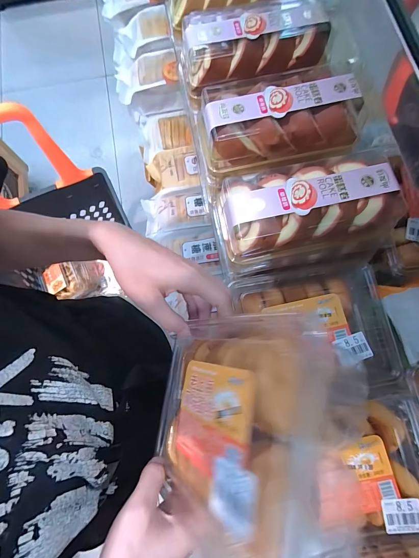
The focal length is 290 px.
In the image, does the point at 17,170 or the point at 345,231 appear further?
the point at 17,170

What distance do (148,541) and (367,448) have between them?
0.240m

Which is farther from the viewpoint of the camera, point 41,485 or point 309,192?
point 309,192

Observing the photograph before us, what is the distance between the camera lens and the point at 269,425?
166 mm

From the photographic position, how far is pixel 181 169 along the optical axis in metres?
0.697

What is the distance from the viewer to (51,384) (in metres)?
0.248

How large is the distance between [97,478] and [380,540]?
0.293m

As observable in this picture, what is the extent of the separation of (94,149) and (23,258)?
1469 millimetres

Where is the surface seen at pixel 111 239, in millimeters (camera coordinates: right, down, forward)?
(-89, -36, 259)

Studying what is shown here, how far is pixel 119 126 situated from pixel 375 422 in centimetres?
163.1

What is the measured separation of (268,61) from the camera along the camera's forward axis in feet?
1.260

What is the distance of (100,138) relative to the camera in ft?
4.996

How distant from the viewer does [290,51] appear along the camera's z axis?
0.380 metres

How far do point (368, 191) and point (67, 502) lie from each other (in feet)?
1.371

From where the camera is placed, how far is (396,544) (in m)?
0.291

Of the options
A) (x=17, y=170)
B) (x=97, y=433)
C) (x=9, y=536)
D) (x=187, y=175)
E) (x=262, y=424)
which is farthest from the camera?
(x=17, y=170)

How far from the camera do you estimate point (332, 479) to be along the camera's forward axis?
1.019 ft

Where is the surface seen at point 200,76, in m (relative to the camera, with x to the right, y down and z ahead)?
(-0.012, -0.273, 0.386)

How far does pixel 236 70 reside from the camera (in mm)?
383

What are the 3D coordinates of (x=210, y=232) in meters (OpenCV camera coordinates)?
(0.002, -0.104, 0.649)

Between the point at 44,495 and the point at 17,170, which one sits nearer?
the point at 44,495

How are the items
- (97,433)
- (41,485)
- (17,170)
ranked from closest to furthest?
(41,485), (97,433), (17,170)

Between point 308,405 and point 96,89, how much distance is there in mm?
1808
